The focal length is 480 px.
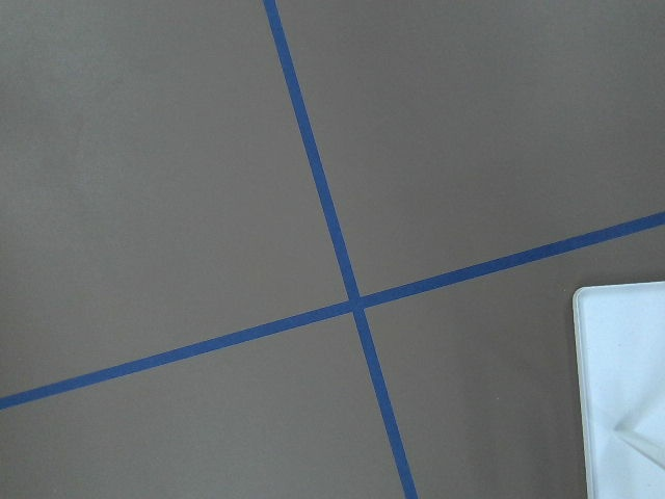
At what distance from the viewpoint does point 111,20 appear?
431mm

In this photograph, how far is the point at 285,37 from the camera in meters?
0.417

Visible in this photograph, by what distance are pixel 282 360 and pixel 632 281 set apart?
29.6 cm

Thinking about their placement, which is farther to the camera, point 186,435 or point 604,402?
point 186,435

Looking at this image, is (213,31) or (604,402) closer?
(604,402)

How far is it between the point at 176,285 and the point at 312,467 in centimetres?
19.6

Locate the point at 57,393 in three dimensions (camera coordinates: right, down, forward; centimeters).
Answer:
(-24.8, 12.7, 43.4)

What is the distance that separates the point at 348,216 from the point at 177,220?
0.494 feet

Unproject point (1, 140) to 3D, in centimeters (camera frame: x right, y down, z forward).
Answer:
(-30.3, -10.2, 44.0)

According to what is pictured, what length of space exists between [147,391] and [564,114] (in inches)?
16.79

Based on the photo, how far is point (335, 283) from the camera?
412 mm

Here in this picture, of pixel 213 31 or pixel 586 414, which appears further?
pixel 213 31

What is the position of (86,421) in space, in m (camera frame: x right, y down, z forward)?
(-0.221, 0.152, 0.432)

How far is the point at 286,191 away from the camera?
0.416 m

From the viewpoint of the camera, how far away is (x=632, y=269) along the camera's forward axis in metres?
0.391

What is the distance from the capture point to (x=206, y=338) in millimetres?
422

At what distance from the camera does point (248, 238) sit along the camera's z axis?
0.419m

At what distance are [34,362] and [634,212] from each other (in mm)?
532

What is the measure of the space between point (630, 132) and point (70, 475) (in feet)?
1.853

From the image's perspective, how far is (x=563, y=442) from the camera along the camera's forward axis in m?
0.395

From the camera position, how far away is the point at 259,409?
418 mm
